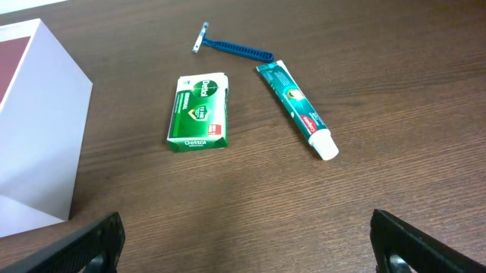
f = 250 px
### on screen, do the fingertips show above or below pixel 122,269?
Above.

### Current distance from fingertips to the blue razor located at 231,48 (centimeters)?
28.5 centimetres.

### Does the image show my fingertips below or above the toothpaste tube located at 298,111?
Below.

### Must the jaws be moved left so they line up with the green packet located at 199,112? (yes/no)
Yes.

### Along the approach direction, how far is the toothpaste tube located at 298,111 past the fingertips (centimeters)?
16.5 centimetres.

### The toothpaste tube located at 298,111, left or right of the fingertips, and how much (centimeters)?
5.7 centimetres to the right.

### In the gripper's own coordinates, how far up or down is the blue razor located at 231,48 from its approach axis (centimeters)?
4.1 centimetres up.

